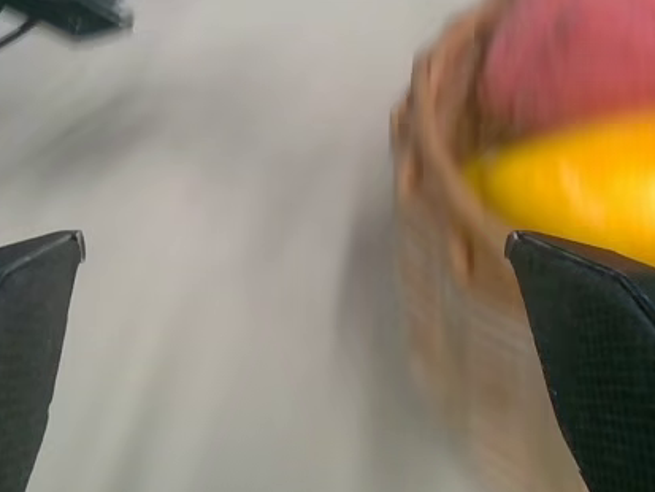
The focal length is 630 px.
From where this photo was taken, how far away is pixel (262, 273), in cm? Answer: 28.0 cm
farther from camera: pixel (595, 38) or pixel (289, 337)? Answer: Pixel (289, 337)
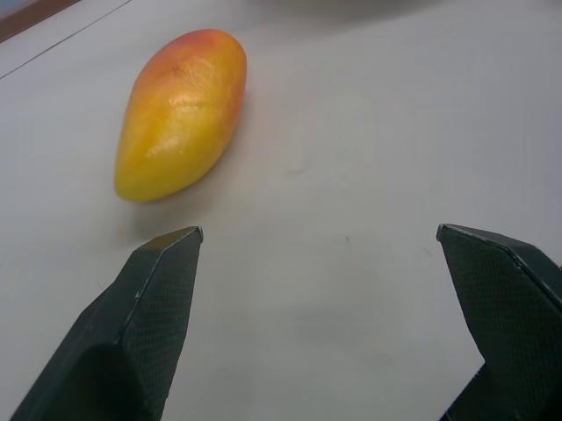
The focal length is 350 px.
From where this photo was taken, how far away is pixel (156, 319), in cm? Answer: 6.7 cm
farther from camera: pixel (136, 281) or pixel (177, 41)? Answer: Pixel (177, 41)
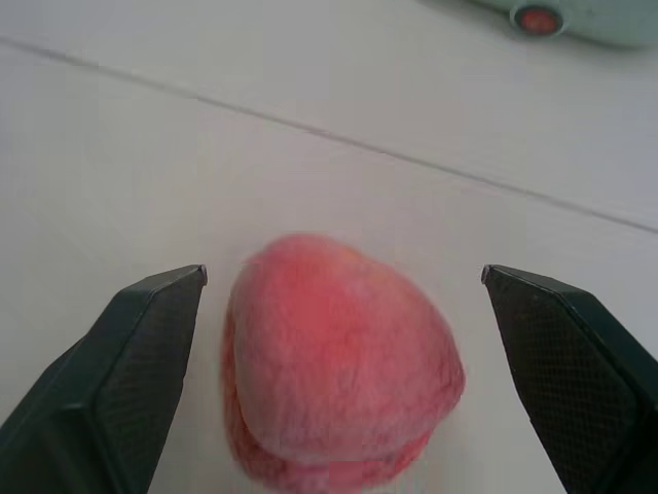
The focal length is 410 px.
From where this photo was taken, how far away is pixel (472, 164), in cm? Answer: 19.8 cm
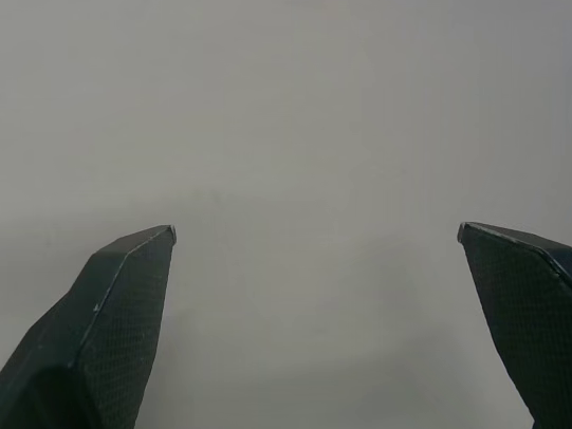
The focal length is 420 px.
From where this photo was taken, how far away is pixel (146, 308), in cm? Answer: 7.9 cm
